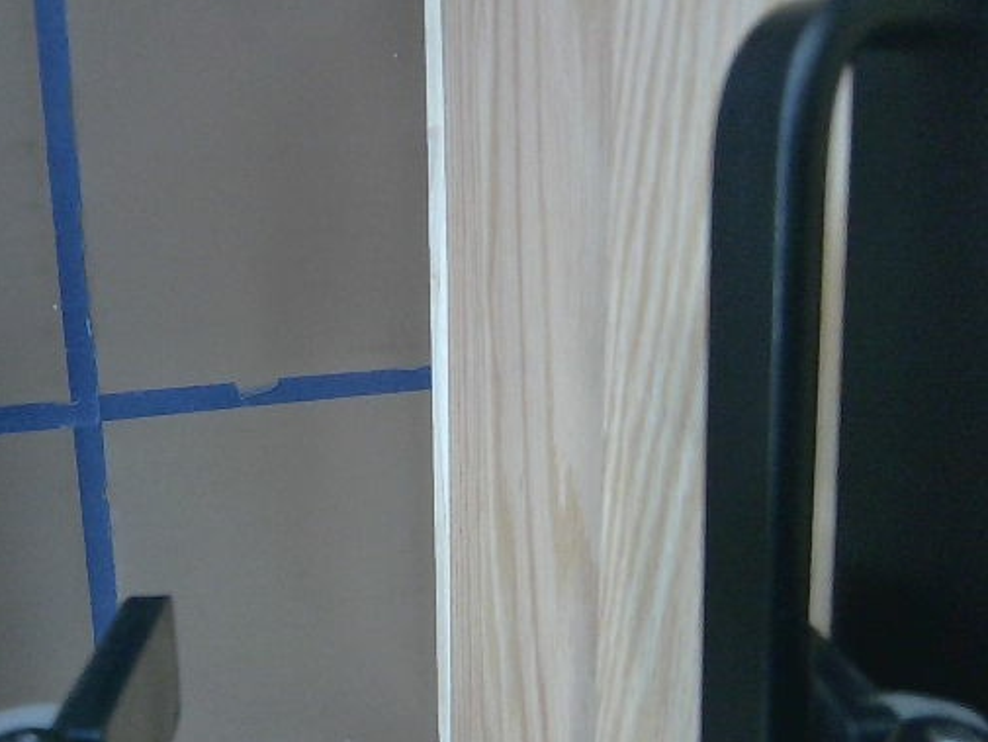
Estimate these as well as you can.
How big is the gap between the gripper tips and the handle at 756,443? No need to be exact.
Approximately 6 centimeters.

